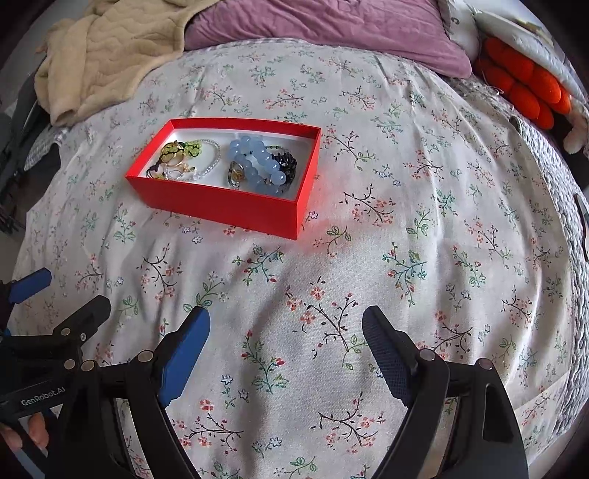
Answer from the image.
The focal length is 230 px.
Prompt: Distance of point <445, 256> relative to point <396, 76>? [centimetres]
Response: 32.9

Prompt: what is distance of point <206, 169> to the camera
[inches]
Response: 8.0

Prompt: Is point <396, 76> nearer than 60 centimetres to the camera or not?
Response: yes

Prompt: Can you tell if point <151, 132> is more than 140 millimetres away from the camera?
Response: yes

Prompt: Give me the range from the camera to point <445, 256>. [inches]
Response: 7.4

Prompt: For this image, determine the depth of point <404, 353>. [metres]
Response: 0.070

